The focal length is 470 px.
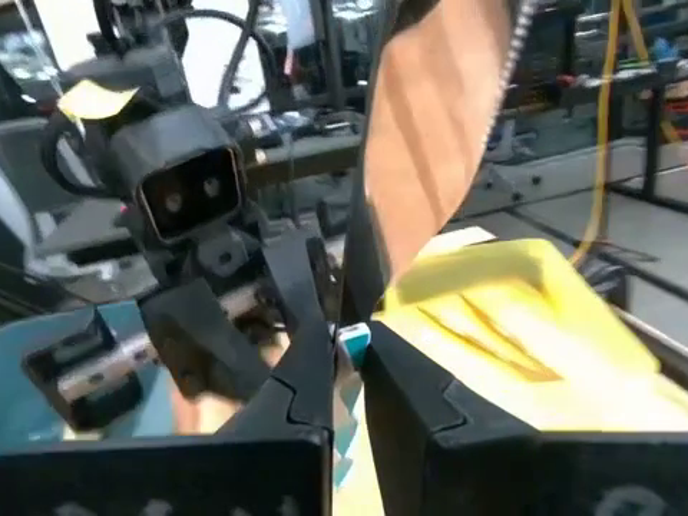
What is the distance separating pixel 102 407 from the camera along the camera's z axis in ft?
0.686

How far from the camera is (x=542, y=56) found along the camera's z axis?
6.728ft

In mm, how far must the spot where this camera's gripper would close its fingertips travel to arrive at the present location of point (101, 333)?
151

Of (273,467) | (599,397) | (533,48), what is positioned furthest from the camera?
(533,48)

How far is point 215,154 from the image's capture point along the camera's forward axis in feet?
0.673

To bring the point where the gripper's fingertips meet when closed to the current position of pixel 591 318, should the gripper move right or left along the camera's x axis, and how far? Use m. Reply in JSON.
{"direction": "right", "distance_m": 0.220}

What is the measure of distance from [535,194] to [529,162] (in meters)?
0.399

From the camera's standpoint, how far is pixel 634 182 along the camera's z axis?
316.5cm

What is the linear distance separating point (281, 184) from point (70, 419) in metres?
0.780

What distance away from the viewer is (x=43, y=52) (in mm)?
2867

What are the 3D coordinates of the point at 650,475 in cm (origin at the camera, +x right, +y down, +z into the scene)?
(2.4, 1.7, 3.8)

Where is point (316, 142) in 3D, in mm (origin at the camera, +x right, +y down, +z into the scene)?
(-59, -237, 952)

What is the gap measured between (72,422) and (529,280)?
0.489 metres

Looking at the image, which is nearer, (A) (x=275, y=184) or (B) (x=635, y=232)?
(A) (x=275, y=184)

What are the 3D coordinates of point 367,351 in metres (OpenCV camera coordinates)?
(0.004, 0.018, 0.091)

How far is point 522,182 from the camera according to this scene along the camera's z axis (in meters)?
3.440

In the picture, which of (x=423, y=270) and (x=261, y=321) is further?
(x=423, y=270)

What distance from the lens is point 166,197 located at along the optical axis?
0.204 metres

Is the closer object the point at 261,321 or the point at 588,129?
the point at 261,321

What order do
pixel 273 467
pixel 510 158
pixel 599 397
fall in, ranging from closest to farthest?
pixel 273 467 < pixel 599 397 < pixel 510 158

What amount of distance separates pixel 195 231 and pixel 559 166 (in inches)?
149.57

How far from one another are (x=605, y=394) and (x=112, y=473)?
446mm

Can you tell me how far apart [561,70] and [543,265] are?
191.7cm

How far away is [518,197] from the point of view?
3.301 meters

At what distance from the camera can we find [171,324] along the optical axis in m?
0.189

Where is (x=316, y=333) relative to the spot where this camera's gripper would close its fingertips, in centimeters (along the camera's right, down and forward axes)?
(-0.9, -0.3, -1.5)

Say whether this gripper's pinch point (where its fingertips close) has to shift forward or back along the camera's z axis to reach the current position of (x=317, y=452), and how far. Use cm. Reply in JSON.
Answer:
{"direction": "back", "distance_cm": 7.4}
